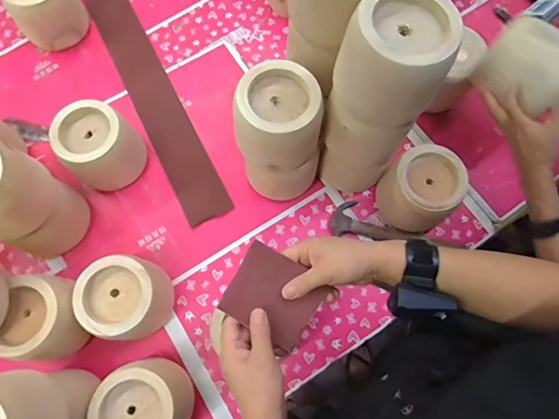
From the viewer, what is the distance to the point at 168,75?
2.900ft

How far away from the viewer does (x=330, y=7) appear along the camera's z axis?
0.523 metres

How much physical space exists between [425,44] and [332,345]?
518mm

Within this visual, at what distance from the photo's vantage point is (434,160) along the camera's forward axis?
2.338ft

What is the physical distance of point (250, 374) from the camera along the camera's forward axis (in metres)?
0.424

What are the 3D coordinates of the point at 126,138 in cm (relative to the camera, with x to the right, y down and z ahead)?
(-28.3, -13.2, 73.9)

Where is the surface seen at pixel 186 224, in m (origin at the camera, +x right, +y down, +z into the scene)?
(-0.183, 0.030, 0.785)

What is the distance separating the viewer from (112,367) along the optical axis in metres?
0.707

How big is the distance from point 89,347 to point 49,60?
0.630 meters

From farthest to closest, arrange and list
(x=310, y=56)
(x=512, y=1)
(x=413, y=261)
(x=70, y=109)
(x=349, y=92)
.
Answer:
1. (x=512, y=1)
2. (x=70, y=109)
3. (x=310, y=56)
4. (x=349, y=92)
5. (x=413, y=261)

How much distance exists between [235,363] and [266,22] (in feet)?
2.559

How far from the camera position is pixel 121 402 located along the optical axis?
59.6 centimetres

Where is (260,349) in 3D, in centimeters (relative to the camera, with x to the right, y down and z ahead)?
(-2.1, 15.3, 43.6)

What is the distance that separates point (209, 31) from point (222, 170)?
1.144ft

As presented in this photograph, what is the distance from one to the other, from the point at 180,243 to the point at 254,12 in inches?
22.48

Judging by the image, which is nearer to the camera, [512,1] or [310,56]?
[310,56]

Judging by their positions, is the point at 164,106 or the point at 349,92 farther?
the point at 164,106

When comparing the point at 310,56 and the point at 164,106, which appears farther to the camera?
the point at 164,106

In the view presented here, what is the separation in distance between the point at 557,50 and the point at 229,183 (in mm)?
592

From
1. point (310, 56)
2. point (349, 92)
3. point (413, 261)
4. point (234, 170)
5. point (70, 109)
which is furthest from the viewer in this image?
point (234, 170)

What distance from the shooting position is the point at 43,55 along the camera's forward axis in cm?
89.4

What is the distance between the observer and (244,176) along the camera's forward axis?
31.84 inches

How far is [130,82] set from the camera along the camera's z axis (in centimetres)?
87.7
